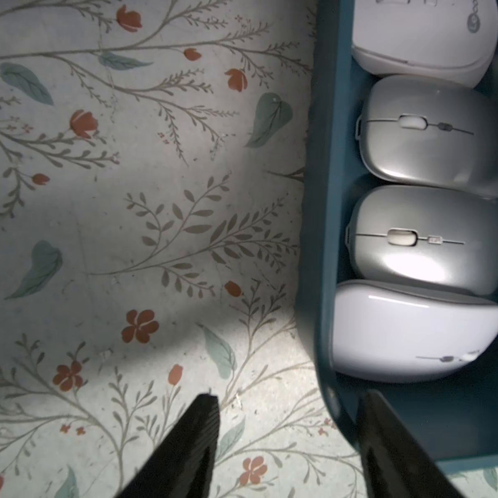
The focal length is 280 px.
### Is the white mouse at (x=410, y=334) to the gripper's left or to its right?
right

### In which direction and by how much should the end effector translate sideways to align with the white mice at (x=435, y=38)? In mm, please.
right by 83 millimeters

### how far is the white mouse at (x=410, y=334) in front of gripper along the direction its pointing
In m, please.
0.044 meters

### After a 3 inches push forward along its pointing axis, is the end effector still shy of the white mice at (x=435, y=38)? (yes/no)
yes

